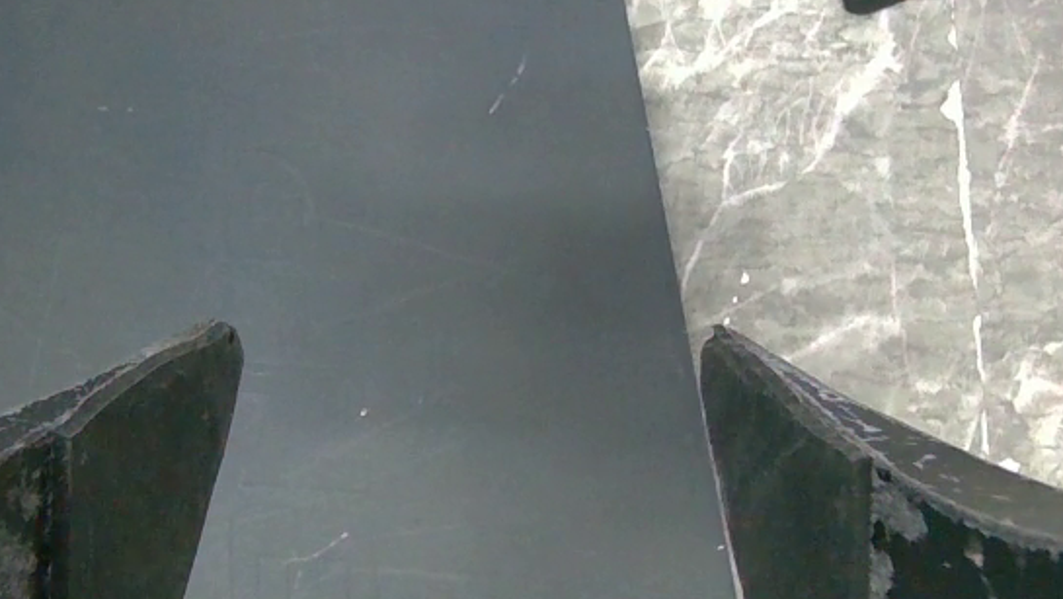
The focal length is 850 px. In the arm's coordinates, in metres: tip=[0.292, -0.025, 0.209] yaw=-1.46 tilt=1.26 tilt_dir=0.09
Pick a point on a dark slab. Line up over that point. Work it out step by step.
Dark slab: at (287, 125)
Where the gripper would land: (461, 451)
Error right in the image ~ -0.072 m
Error up in the image ~ 0.124 m
Image right, in the arm's axes = (cos(yaw), sin(yaw)) = (cos(-1.46), sin(-1.46)) = (0.111, -0.994)
Image up, in the arm's axes = (-sin(yaw), cos(yaw)) = (0.994, 0.111)
Move = error right * image right + error up * image up = -0.072 * (0.111, -0.994) + 0.124 * (0.994, 0.111) = (0.115, 0.085) m
New position = tip + move = (0.292, -0.025) + (0.115, 0.085) = (0.407, 0.060) m
Length of the move = sqrt(0.115**2 + 0.085**2) = 0.143 m
Lined up before the move (within 0.02 m)? 0.143 >= 0.02, so no
